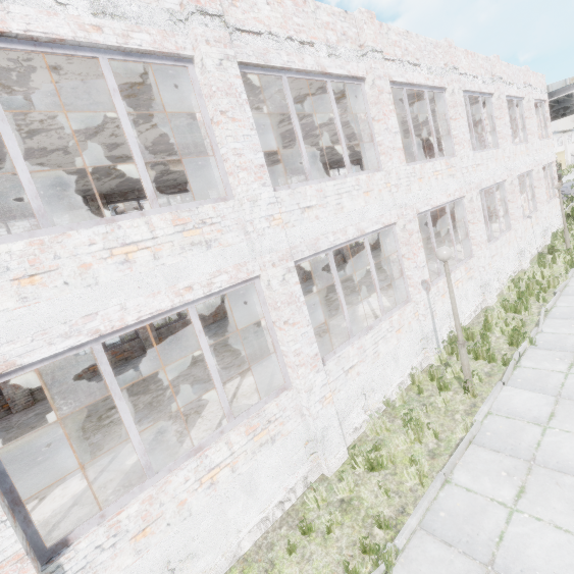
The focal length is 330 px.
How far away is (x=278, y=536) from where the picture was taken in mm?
5382

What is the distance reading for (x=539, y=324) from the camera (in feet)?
29.7

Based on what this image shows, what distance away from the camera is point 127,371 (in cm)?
1246

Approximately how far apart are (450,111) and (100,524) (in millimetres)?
13273

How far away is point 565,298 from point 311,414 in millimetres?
10044

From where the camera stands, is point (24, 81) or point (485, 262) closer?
point (24, 81)

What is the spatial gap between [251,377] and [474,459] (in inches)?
208

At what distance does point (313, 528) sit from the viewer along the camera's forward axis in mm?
5322

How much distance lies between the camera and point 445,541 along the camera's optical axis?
4.49 m

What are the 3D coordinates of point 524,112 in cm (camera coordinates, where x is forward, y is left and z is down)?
(1584, -1202, -881)

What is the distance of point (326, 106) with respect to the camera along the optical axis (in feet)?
32.8

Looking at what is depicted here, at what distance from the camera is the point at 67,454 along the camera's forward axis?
7667 mm

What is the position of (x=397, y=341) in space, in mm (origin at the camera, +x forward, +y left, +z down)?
(8106, -2792, 1358)

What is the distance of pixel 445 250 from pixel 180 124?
278 inches

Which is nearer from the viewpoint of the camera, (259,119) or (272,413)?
(272,413)

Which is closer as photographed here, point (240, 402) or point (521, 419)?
point (521, 419)

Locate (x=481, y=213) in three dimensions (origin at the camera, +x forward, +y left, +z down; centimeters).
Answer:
(1123, -693, -261)

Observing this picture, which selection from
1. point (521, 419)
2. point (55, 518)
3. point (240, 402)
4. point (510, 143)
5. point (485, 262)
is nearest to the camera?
point (55, 518)

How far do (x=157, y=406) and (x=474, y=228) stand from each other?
452 inches

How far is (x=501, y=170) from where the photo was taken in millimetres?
13150

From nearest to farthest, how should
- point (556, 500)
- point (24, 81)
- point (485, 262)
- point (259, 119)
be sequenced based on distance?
point (556, 500), point (24, 81), point (259, 119), point (485, 262)

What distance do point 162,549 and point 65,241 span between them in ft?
13.9

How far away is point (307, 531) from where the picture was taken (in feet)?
17.2
